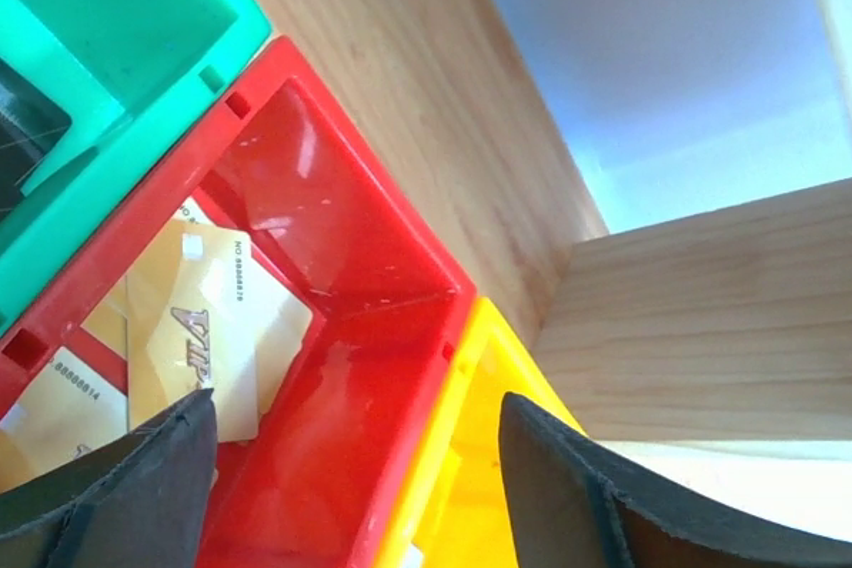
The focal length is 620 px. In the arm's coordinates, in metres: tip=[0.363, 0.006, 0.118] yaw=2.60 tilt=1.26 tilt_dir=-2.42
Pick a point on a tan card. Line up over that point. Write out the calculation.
Tan card: at (189, 291)
Where the gripper would land: (157, 430)
Offset right in the image ≈ 0.007 m
Offset up in the image ≈ 0.054 m
Image right, in the arm's axes = (cos(yaw), sin(yaw)) = (cos(2.60), sin(2.60)) = (-0.857, 0.516)
Image up, in the arm's axes = (-sin(yaw), cos(yaw)) = (-0.516, -0.857)
Move = offset right * image right + offset up * image up = 0.007 * (-0.857, 0.516) + 0.054 * (-0.516, -0.857) = (-0.034, -0.043) m
Target = tip + move = (0.363, 0.006) + (-0.034, -0.043) = (0.329, -0.037) m
Distance to move = sqrt((-0.034)^2 + (-0.043)^2) = 0.055 m
Lined up before the move (within 0.02 m)? 0.055 >= 0.02, so no
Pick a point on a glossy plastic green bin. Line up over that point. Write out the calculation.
Glossy plastic green bin: at (134, 52)
Where the gripper would land: (157, 430)
Offset right in the image ≈ -0.035 m
Offset up in the image ≈ 0.121 m
Image right, in the arm's axes = (cos(yaw), sin(yaw)) = (cos(2.60), sin(2.60)) = (-0.857, 0.516)
Image up, in the arm's axes = (-sin(yaw), cos(yaw)) = (-0.516, -0.857)
Move = offset right * image right + offset up * image up = -0.035 * (-0.857, 0.516) + 0.121 * (-0.516, -0.857) = (-0.032, -0.122) m
Target = tip + move = (0.363, 0.006) + (-0.032, -0.122) = (0.331, -0.116) m
Distance to move = sqrt((-0.032)^2 + (-0.122)^2) = 0.126 m
Lined up before the move (within 0.02 m)? 0.126 >= 0.02, so no
